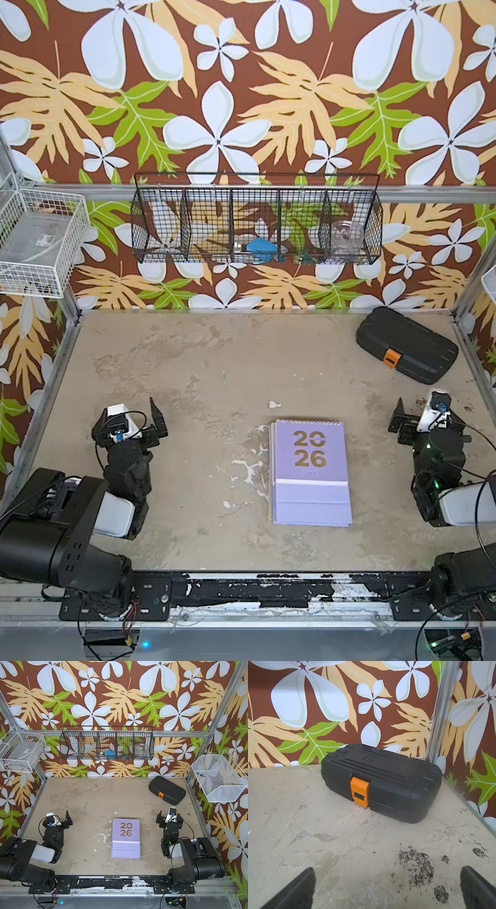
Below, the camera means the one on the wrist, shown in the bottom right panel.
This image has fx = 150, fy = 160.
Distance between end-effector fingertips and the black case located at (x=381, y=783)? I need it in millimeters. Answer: Around 171 mm, I'd say.
